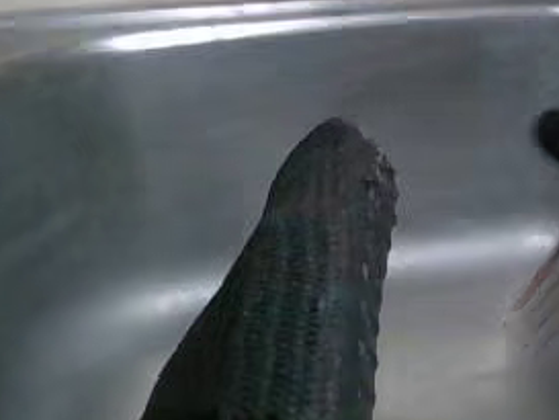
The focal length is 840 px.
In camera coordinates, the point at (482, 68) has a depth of 512 mm.
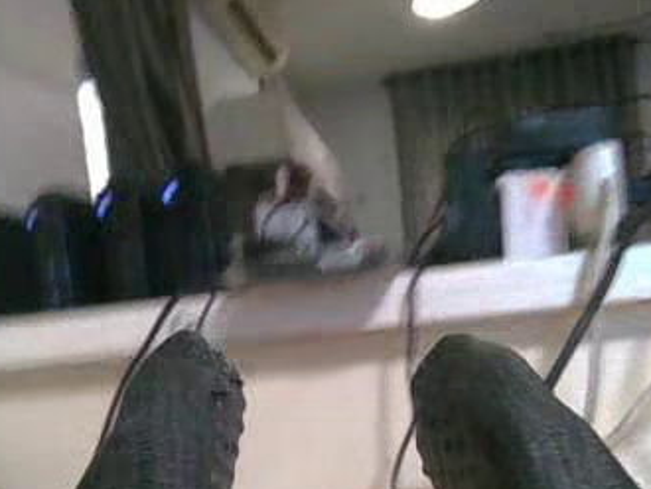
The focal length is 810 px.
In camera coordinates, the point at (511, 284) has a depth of 535 mm.
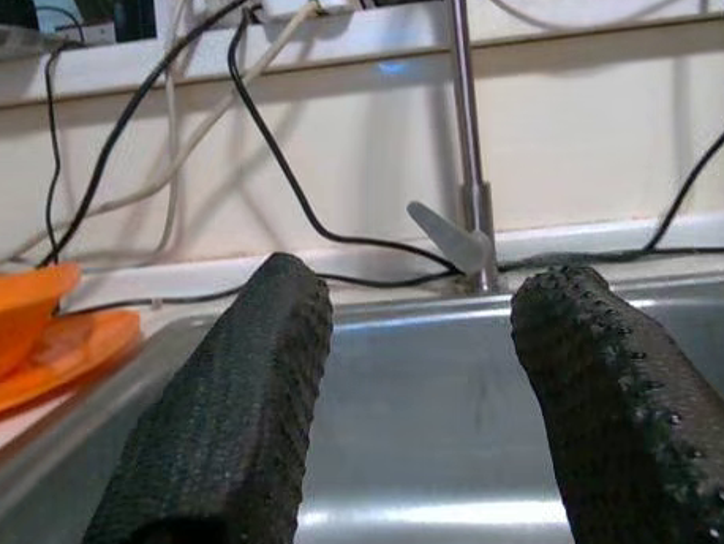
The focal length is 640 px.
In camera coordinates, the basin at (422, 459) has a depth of 518 mm.
